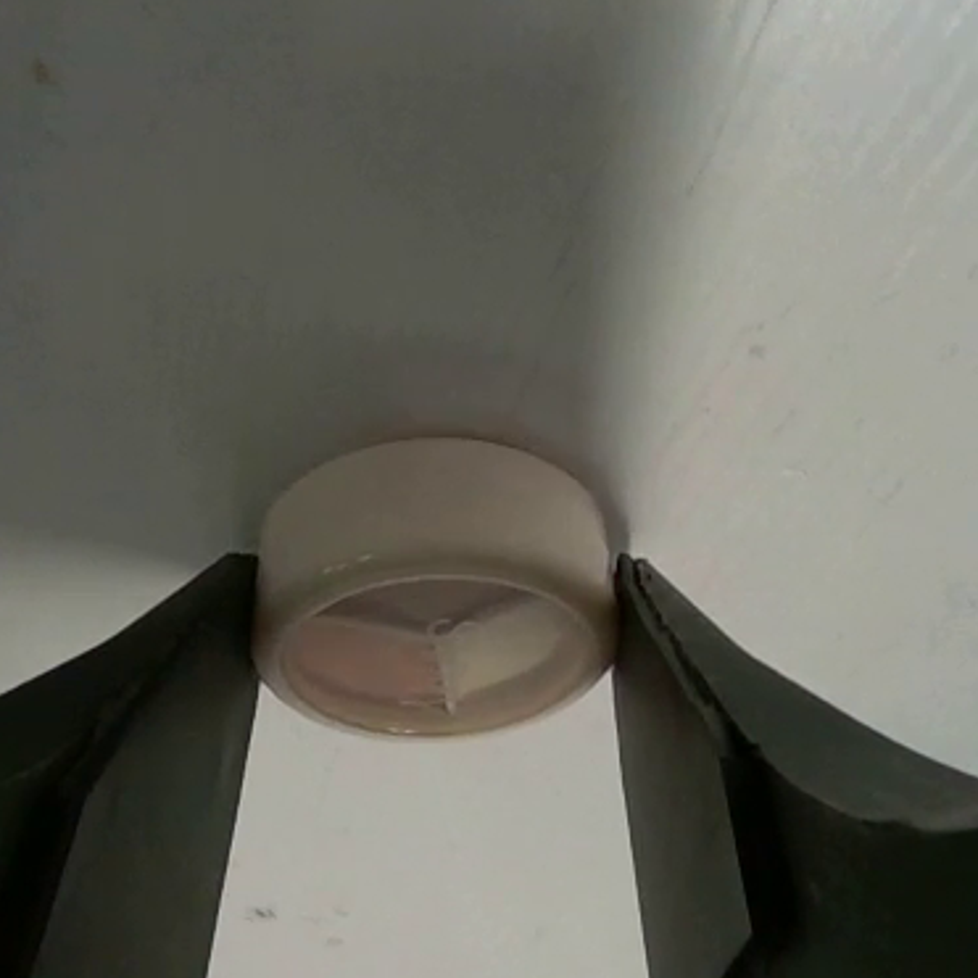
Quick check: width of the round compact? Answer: 4.5 cm
